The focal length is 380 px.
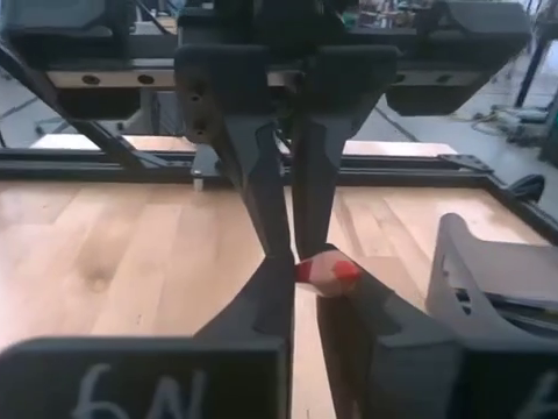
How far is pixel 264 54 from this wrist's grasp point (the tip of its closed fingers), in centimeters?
7.2

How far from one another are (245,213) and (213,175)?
0.08 meters

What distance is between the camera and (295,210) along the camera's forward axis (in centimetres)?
13.7

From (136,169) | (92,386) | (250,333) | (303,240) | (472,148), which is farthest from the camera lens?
(472,148)

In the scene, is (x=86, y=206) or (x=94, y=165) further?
(x=94, y=165)

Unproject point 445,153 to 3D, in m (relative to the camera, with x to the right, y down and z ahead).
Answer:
(0.285, -0.097, 0.657)

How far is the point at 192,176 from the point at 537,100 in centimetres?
436.1

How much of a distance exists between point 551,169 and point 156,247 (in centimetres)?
343.9

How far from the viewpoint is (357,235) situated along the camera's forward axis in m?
0.44

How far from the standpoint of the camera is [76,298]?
1.058 feet

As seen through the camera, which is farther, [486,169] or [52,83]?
[486,169]

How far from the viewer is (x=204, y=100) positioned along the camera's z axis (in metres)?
0.14

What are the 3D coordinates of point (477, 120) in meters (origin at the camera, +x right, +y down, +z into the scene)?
(1.992, -0.897, 3.852)

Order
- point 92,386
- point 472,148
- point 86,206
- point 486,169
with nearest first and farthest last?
point 92,386
point 86,206
point 486,169
point 472,148

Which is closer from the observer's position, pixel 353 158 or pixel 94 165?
pixel 94 165

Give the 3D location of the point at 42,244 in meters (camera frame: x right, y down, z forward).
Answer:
(-0.247, 0.037, 0.383)

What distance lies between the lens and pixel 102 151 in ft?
1.74

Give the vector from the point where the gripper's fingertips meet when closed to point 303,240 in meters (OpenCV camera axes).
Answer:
(0.002, -0.007, 0.020)

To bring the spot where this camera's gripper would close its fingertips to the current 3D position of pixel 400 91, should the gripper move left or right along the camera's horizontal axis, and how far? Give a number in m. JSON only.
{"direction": "right", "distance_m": 0.049}

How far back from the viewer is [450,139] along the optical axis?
3369 mm

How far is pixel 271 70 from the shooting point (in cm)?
14.1

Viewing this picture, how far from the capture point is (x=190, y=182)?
0.52m

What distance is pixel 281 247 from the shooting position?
130mm

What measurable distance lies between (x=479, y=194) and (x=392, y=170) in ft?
0.41

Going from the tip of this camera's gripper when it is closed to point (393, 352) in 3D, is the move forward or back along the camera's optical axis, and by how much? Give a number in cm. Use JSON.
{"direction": "back", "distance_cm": 5.3}

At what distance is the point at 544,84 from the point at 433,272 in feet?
14.33

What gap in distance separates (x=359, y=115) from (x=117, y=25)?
0.09 metres
